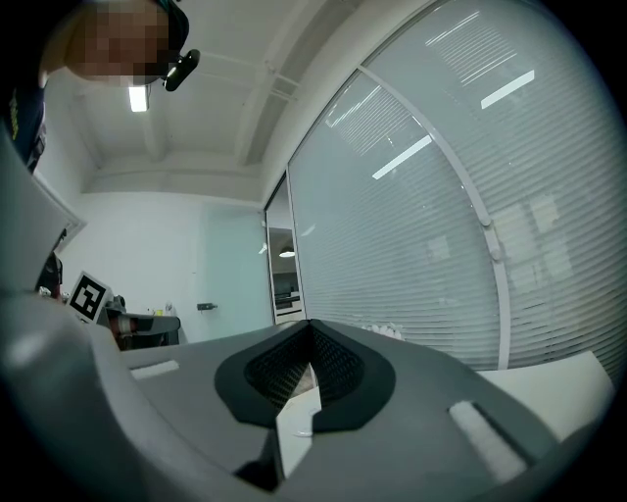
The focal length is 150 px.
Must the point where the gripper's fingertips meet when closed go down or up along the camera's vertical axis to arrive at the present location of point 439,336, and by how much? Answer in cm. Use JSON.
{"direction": "down", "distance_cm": 24.5}

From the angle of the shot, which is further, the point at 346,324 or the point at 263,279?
the point at 263,279

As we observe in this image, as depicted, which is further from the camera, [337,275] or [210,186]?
[210,186]

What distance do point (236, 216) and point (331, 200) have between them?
1.54 meters

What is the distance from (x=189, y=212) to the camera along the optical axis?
1523 mm

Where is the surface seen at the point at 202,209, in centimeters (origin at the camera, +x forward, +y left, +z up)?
(162.0, 144.2, 50.9)

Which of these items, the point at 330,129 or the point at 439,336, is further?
the point at 330,129

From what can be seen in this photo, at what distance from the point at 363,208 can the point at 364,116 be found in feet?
1.71

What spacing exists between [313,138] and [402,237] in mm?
1020

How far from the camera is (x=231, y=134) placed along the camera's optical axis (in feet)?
6.01

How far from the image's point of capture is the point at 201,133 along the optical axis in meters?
1.62

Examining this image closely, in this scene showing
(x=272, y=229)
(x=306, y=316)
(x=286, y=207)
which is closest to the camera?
(x=306, y=316)

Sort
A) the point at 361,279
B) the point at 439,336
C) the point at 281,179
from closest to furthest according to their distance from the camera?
1. the point at 439,336
2. the point at 361,279
3. the point at 281,179

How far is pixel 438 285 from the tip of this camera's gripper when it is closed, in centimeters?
50.5

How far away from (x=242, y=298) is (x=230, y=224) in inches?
37.89

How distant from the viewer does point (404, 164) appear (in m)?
0.48

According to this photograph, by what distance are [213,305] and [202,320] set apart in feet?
0.69

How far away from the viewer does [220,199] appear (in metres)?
1.79

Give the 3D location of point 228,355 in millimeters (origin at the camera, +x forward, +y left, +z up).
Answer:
(53, 38, -48)

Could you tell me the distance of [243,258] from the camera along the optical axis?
175.4 centimetres

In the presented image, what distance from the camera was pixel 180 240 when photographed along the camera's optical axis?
1394 mm

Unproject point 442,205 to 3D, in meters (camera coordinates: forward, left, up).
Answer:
(0.377, -0.415, 0.139)

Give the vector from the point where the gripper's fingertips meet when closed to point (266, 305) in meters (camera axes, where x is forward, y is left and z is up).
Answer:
(1.641, 0.579, -0.663)

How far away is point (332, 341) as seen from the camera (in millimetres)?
79

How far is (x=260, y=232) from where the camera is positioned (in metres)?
1.97

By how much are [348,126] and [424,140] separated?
49.2 centimetres

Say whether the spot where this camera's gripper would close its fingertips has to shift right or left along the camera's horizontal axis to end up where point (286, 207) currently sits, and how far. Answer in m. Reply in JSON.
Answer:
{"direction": "left", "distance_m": 0.330}
